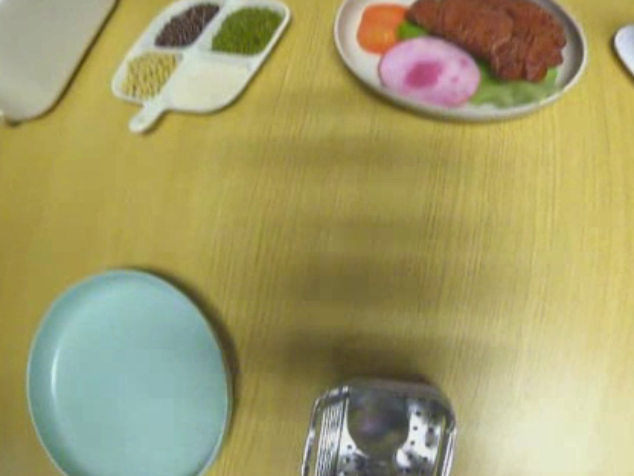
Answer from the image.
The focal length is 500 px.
<question>Which one is deeper in the image, the spot at (x=552, y=162) or the spot at (x=8, y=104)?</question>
<answer>spot at (x=8, y=104)</answer>
<question>Estimate the distance from the camera to the pale green plate at (x=128, y=386). In millimeters, please. Number only.</question>
<answer>375</answer>
<question>How far from the spot at (x=8, y=104) is the pale green plate at (x=128, y=386) in millimeters? Number only.</question>
<answer>365</answer>
<question>Estimate, in the real 3D scene, the distance from the spot at (x=258, y=168) to the spot at (x=552, y=162). In millimeters, please. Number only.</question>
<answer>226</answer>
<question>Please tell me whether the spot at (x=572, y=307) or the spot at (x=3, y=391) is farther from the camera.</question>
<answer>spot at (x=3, y=391)</answer>
<question>Guess how far the spot at (x=258, y=168) is from the lens. In millimeters, please. Number only.</question>
<answer>400</answer>
<question>From this vantage point, how far off is the spot at (x=98, y=362) in millimeters? Number only.</question>
<answer>384</answer>
<question>How far away from the viewer does the spot at (x=488, y=246) sit in millimeters? Number only.</question>
<answer>341</answer>
